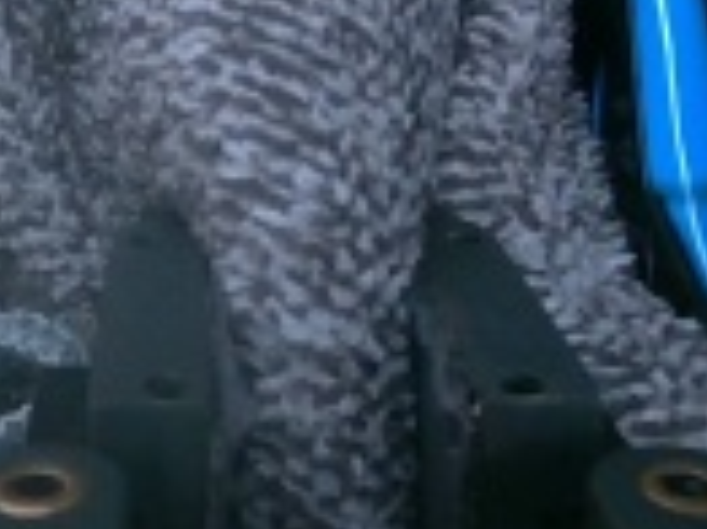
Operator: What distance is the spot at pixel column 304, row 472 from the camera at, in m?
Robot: Roughly 0.079 m.
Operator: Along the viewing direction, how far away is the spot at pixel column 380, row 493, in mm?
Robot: That's 81 mm.
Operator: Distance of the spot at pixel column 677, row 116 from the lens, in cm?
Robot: I'd estimate 11.3 cm.
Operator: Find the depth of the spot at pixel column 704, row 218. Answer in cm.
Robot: Somewhere near 10.8 cm.
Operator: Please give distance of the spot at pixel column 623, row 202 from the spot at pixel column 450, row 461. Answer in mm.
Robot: It comes to 36 mm.
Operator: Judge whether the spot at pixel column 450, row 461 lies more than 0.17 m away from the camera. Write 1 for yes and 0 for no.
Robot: 0
